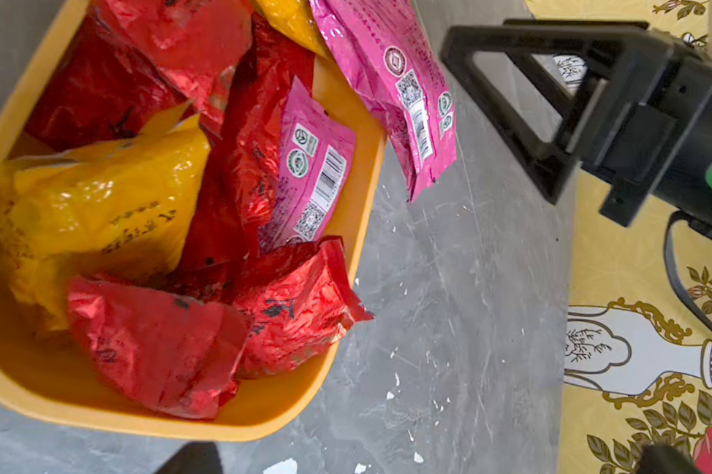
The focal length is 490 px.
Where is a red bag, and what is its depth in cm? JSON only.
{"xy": [161, 342], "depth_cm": 16.1}
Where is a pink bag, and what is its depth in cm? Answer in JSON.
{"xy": [360, 8], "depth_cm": 25.1}
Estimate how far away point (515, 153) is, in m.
0.201
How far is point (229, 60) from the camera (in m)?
0.187
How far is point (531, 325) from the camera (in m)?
0.662
